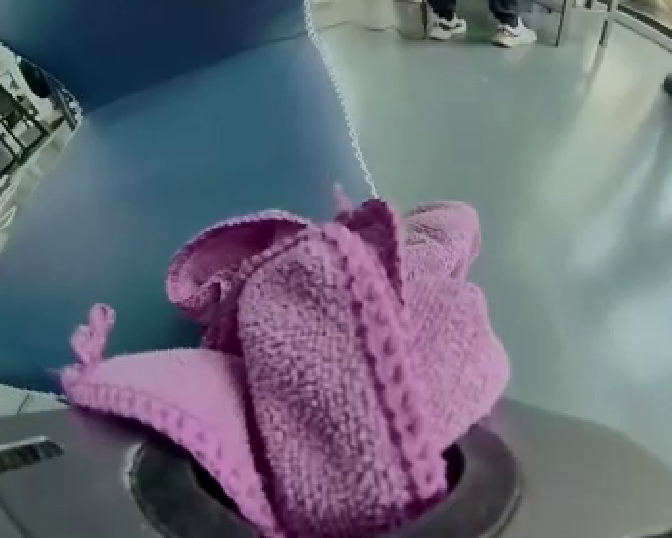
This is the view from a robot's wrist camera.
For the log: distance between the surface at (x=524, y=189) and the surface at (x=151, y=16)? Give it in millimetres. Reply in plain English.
The distance from the surface at (x=524, y=189) to the surface at (x=151, y=16) is 859 mm.
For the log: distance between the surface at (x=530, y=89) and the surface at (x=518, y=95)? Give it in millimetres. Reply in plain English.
The distance from the surface at (x=530, y=89) to the surface at (x=518, y=95) is 79 mm.
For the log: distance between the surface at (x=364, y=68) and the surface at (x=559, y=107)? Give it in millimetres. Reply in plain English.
The distance from the surface at (x=364, y=68) to the surface at (x=559, y=107) is 825 mm.
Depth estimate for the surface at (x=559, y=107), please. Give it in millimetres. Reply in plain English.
The surface at (x=559, y=107) lies at roughly 779 mm from the camera.
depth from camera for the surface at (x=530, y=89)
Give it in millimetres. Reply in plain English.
From the lens, the surface at (x=530, y=89) is about 843 mm away.
